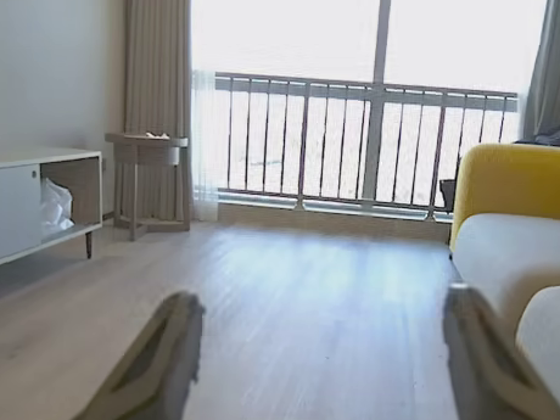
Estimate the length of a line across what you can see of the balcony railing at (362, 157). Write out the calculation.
Physical size ≈ 72.4 cm
Opposite edges: (359, 204), (368, 83)
Size in the image = √((368 − 359)² + (204 − 83)²) = 121 px
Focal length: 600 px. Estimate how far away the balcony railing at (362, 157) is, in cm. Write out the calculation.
Distance from the camera = focal length × physical size / size in the image = 600 × 72.4 / 121 = 359.0 cm
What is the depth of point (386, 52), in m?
3.52
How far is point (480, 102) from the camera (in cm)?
349.5
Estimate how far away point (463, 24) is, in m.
3.45
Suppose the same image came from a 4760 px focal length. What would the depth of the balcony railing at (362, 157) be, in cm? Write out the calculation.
Distance from the camera = focal length × physical size / size in the image = 4760 × 72.4 / 121 = 2848.1 cm
